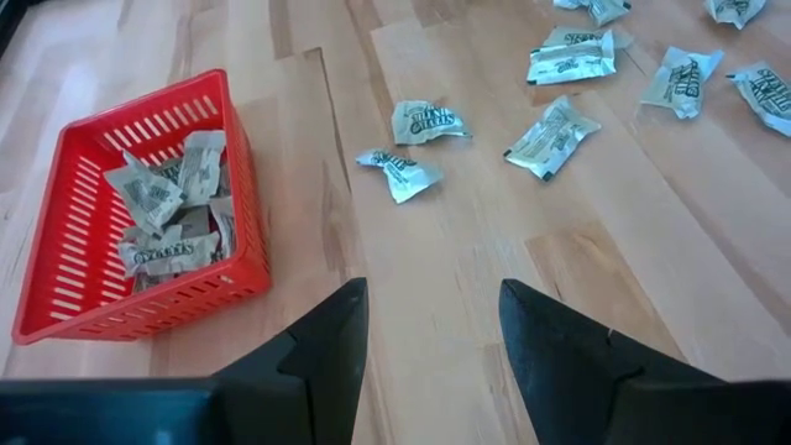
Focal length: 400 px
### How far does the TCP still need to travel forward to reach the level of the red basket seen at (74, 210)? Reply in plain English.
In the gripper's forward direction, the gap from the tips to the red basket seen at (74, 210) measures 0.125 m.

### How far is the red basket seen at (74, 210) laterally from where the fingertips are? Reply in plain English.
The arm's lateral step to align the jaws with the red basket seen at (74, 210) is 0.201 m left.

